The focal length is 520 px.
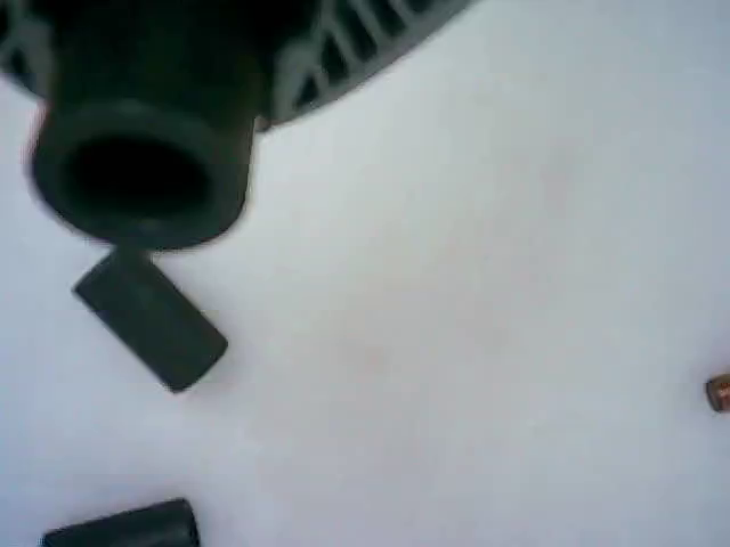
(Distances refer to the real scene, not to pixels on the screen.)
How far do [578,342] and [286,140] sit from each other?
205mm

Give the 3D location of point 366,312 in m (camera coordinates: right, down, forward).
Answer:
(0.005, 0.027, 0.290)

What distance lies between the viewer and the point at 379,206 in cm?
30.6

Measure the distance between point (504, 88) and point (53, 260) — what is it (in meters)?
0.288

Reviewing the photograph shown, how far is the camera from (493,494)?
266mm

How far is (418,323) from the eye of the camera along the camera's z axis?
0.288 metres

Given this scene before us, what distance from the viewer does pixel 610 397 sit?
0.278 meters

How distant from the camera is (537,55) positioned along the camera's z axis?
328mm

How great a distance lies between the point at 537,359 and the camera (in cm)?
28.3

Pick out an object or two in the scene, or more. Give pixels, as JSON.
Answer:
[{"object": "black sleeve", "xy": [152, 321]}]

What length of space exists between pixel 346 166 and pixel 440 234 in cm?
7.0

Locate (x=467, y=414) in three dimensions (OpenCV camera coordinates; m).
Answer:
(0.058, 0.079, 0.276)

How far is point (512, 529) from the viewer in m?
0.262

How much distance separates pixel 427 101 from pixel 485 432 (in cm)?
19.8

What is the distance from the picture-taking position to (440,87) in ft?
1.066
